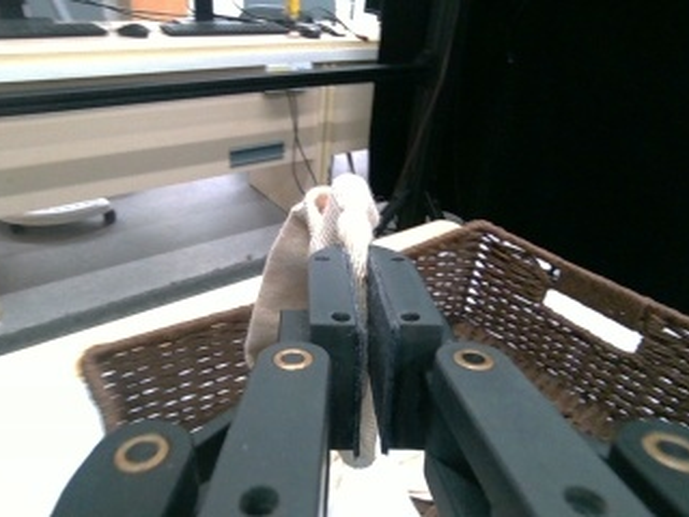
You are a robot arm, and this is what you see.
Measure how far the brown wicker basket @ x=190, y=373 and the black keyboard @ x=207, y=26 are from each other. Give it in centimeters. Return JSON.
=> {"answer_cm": 161.2}
